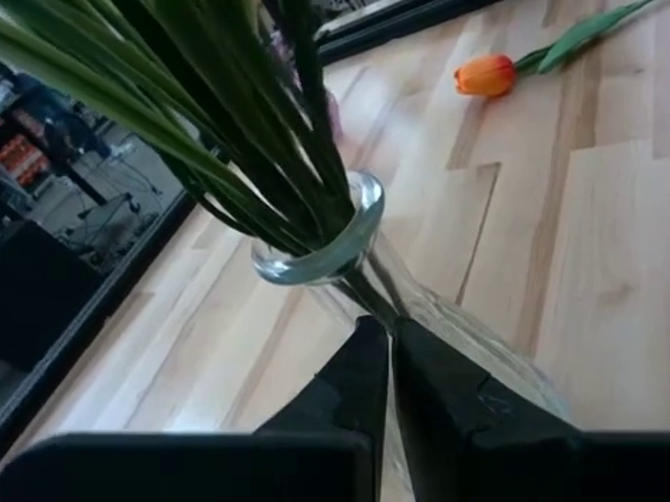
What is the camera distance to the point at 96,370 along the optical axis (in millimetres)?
412

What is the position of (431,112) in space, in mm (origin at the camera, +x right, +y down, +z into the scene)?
(85, -123, 411)

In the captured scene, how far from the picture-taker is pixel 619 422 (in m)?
0.174

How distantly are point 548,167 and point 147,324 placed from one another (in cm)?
35.2

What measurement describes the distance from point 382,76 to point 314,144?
0.469 metres

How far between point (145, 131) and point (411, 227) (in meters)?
0.253

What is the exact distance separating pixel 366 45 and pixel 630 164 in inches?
17.00

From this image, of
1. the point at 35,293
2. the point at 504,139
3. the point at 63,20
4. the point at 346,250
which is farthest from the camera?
the point at 35,293

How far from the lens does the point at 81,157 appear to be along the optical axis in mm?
3477

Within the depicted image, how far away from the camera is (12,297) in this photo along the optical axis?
2276 mm

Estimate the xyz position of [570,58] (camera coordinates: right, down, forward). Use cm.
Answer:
(18.4, -15.1, 35.6)

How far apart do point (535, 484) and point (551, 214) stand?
9.76 inches

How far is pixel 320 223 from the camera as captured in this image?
0.097m

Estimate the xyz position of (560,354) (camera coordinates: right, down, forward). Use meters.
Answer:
(0.101, 0.047, 0.204)

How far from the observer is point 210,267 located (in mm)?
431

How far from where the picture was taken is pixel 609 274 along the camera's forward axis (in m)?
0.218

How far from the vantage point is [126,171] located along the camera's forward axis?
3.786 meters

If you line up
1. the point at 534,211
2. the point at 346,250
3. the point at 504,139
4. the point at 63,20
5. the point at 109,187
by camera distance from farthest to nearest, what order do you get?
the point at 109,187
the point at 504,139
the point at 534,211
the point at 346,250
the point at 63,20

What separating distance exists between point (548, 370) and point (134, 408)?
11.36 inches

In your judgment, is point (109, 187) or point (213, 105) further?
point (109, 187)

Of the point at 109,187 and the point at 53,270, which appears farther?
the point at 109,187

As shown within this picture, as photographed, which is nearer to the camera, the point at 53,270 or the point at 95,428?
the point at 95,428

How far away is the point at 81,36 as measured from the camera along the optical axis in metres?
0.072
